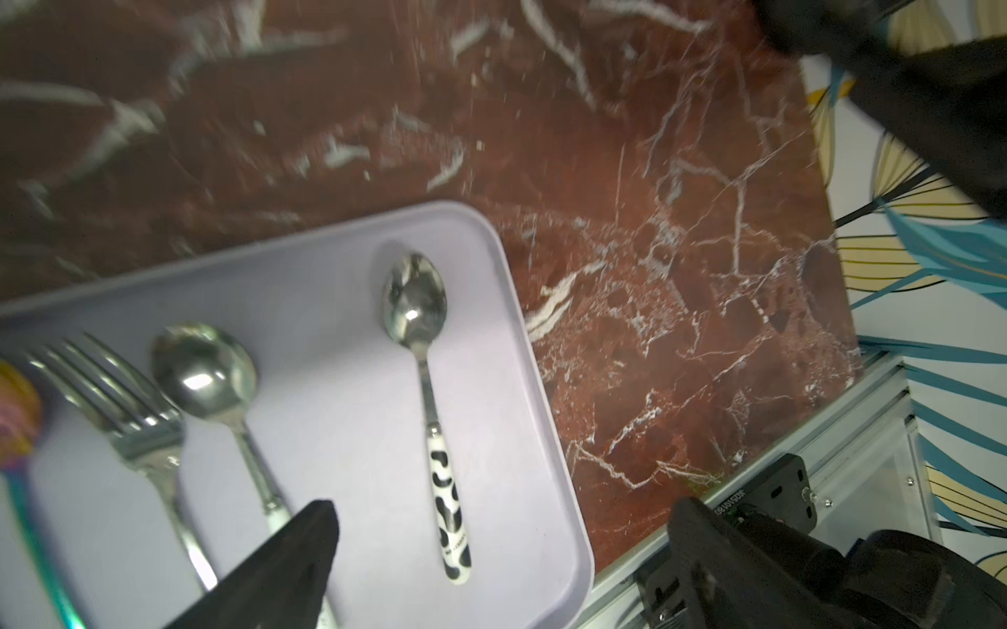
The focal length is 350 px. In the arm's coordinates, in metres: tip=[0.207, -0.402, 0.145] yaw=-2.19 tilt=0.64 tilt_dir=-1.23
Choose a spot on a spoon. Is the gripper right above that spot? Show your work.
Spoon: pixel (414, 304)
Going straight down, the gripper lands at: (419, 411)
Error right in the picture ≈ -0.007 m
Error up in the picture ≈ 0.059 m
Picture right, in the arm's axes = (cos(yaw), sin(yaw)) = (cos(-2.19), sin(-2.19)) = (-0.580, -0.814)
Picture up, in the arm's axes = (-sin(yaw), cos(yaw)) = (0.814, -0.580)
Move = error right × picture right + error up × picture up = -0.007 × (-0.580, -0.814) + 0.059 × (0.814, -0.580) = (0.052, -0.029) m
New position = tip + move = (0.207, -0.402) + (0.052, -0.029) = (0.259, -0.431) m
Distance to move = √(0.052² + (-0.029)²) = 0.060 m
Lined up (within 0.02 m)? 0.060 ≥ 0.02, so no
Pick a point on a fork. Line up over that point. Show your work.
Fork: pixel (141, 424)
Going straight down, the gripper lands at: (419, 411)
Error right in the picture ≈ -0.130 m
Error up in the picture ≈ 0.005 m (measured parallel to the ground, though from here the point appears below the landing spot)
Picture right, in the arm's axes = (cos(yaw), sin(yaw)) = (cos(-2.19), sin(-2.19)) = (-0.580, -0.814)
Picture up, in the arm's axes = (-sin(yaw), cos(yaw)) = (0.814, -0.580)
Move = error right × picture right + error up × picture up = -0.130 × (-0.580, -0.814) + 0.005 × (0.814, -0.580) = (0.079, 0.103) m
New position = tip + move = (0.207, -0.402) + (0.079, 0.103) = (0.286, -0.299) m
Distance to move = √(0.079² + 0.103²) = 0.130 m
Lined up before the move (within 0.02 m)? 0.130 ≥ 0.02, so no
